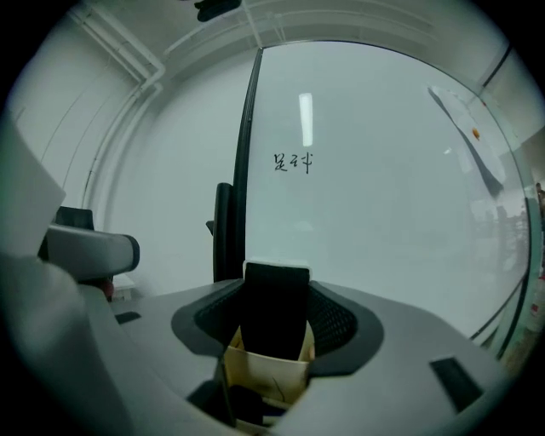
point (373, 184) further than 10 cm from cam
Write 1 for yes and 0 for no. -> 1
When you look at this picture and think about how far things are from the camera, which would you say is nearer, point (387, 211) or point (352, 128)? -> Point (387, 211)
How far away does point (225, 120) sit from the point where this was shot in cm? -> 64.5 cm
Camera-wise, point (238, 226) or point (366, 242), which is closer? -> Point (366, 242)
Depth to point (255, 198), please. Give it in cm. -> 15.3 cm
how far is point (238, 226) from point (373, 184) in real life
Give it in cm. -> 16.4 cm
